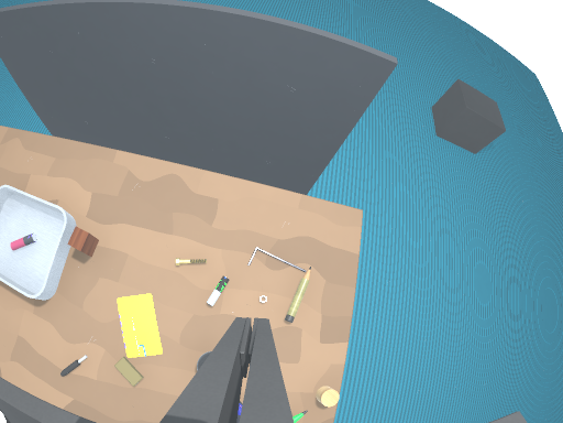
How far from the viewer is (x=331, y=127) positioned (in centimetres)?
67.6

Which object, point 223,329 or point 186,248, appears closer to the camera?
point 223,329

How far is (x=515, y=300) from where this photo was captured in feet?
5.273

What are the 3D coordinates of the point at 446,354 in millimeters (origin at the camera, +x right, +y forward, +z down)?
(979, 1371, 842)

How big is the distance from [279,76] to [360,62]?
168 millimetres

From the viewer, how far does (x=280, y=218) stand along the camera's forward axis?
43.9cm

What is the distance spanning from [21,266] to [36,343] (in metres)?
0.122

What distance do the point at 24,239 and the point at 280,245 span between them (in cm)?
41.0

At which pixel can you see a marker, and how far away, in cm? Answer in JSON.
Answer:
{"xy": [298, 297], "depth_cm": 39.0}

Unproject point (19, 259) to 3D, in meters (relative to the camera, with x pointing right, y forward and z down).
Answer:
(-0.416, 0.320, 0.076)

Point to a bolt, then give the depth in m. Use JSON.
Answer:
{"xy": [189, 261], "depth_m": 0.381}

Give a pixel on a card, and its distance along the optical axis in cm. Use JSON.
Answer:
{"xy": [139, 325], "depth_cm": 34.1}

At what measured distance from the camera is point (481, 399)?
4.256 feet

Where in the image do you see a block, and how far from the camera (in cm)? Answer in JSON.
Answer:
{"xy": [129, 371], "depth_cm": 30.8}

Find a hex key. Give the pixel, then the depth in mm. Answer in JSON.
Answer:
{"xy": [273, 257], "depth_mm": 414}

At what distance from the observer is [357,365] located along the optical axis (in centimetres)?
126.9

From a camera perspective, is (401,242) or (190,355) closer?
(190,355)

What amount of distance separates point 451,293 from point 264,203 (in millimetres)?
1596

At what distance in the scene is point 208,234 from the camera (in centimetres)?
40.8

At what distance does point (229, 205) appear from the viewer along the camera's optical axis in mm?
429

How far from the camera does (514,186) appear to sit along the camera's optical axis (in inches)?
79.28

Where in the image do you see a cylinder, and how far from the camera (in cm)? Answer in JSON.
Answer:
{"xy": [328, 396], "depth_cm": 33.8}

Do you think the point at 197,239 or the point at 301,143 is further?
the point at 301,143
